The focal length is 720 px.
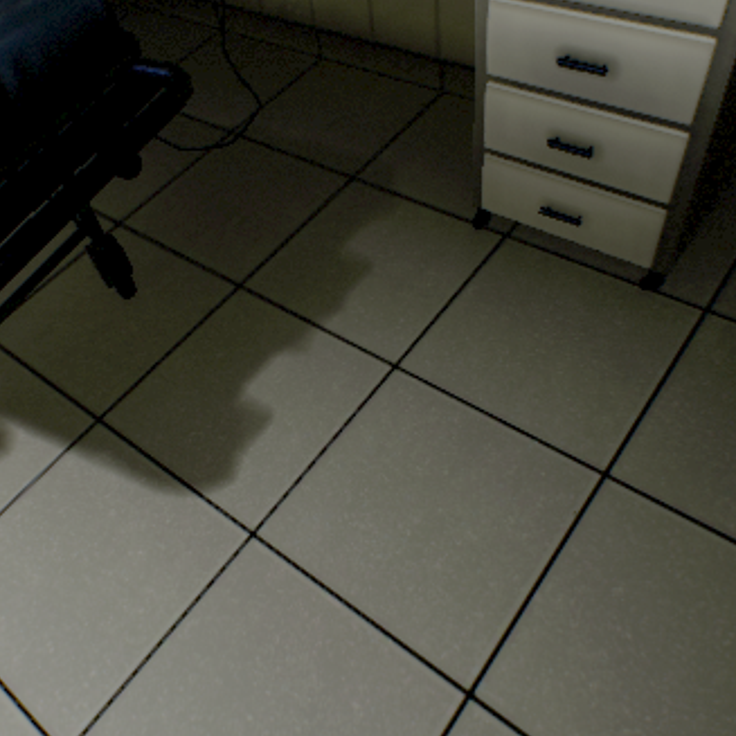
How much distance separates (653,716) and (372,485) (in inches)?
24.4

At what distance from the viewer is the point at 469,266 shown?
184 cm

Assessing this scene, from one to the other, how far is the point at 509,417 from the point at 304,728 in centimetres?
73

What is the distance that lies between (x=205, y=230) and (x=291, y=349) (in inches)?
21.2

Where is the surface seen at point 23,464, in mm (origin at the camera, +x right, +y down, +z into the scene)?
(-796, 221, 1605)

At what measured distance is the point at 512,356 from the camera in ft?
5.45

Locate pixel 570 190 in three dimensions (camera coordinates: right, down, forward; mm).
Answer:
(441, -395, 1622)

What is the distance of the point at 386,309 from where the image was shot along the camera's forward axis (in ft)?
5.85

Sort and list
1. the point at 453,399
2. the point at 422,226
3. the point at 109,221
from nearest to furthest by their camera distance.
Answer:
the point at 453,399 → the point at 422,226 → the point at 109,221

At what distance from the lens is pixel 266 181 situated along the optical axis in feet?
7.01

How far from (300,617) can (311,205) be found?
1.17 meters

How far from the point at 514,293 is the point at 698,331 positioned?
0.41 metres

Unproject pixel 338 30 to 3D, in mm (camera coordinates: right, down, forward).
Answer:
(-105, -1145, 2404)

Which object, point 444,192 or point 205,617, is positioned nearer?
point 205,617

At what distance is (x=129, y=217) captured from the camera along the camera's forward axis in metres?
2.10

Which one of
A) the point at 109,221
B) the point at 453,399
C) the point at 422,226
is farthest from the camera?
the point at 109,221

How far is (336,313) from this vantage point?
179cm

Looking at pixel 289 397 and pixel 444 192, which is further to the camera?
pixel 444 192

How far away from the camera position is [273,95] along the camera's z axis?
2.42 m

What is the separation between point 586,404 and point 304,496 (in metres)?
0.62

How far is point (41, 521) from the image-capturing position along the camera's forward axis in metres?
1.51

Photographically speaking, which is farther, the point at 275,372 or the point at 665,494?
the point at 275,372

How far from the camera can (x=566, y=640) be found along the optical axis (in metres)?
1.29
